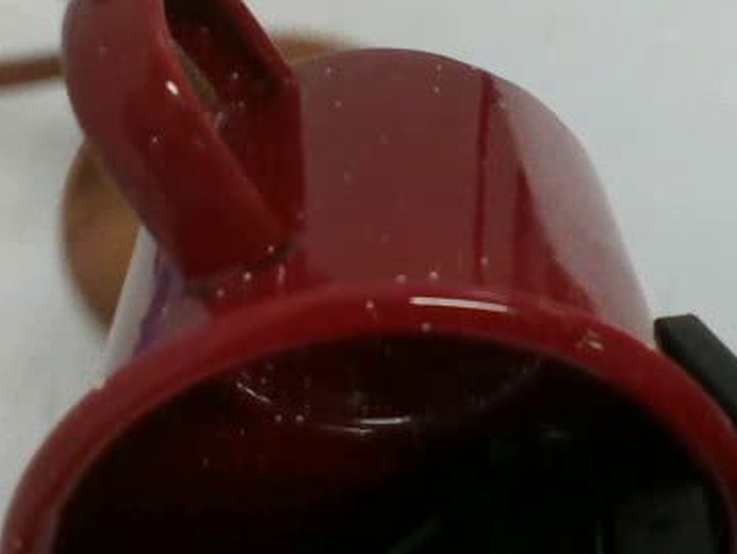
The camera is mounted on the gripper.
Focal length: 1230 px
In this picture, how far from the camera is the point at (x=265, y=343)? [cm]
=> About 12.5 cm.
The point at (x=542, y=318) is it farther from camera than the point at (x=678, y=310)? Return a boolean.
=> false
The point at (x=11, y=231) and the point at (x=235, y=345): distance? [cm]
=> Looks like 38.9 cm.
camera to the point at (x=564, y=72) distance pls
[cm]
=> Estimated at 48.1 cm.
Give me the depth of the point at (x=235, y=345). [cm]
=> Somewhere near 12.5 cm.
Estimate the real-world distance between the point at (x=542, y=318) and the point at (x=668, y=90). [cm]
=> It's about 36.6 cm.
